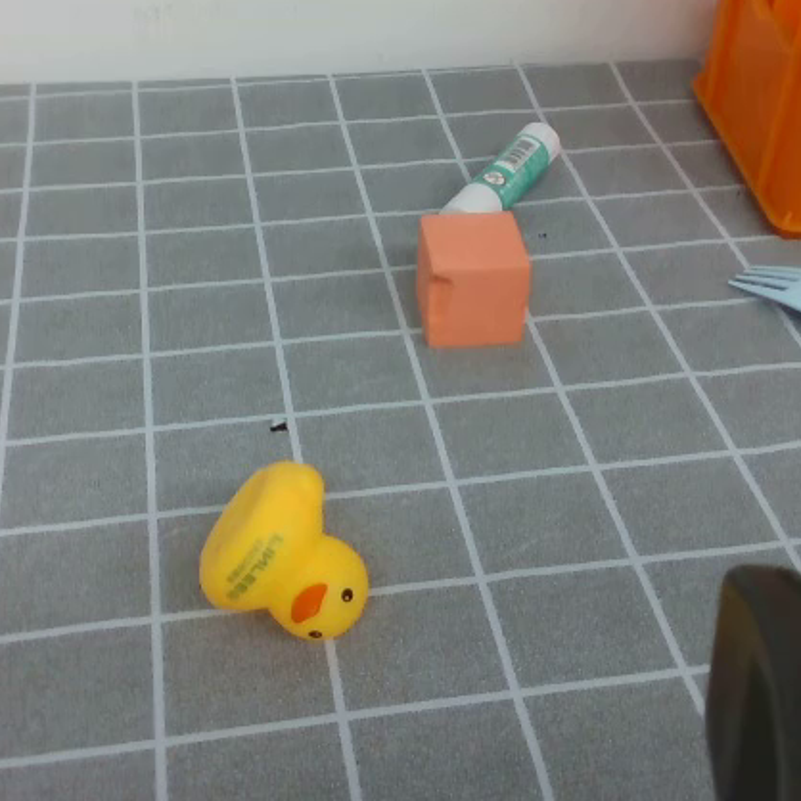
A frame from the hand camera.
- To pick up the yellow duck at [269, 560], how wide is it across? (in inches) Use a full sentence.
- The real width of the yellow duck at [269, 560] is roughly 1.8 in.
- From this vantage point, how far off is the yellow duck at [269, 560]? (in inches) Use a full sentence.
- The yellow duck at [269, 560] appears at a camera distance of 12.5 in.
